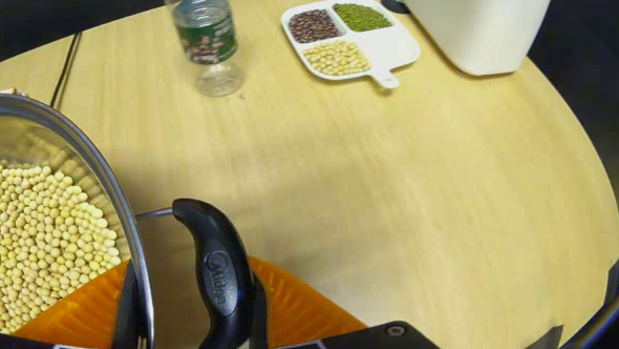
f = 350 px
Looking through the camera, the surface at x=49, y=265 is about 0.158 m away.
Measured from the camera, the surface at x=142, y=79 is 0.351 m away.
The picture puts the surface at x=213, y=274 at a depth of 0.115 m.
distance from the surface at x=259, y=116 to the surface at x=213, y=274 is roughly 0.245 m
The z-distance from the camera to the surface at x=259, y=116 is 0.333 m.
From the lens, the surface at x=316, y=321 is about 0.102 m away.
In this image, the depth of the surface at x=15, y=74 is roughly 0.347 m.
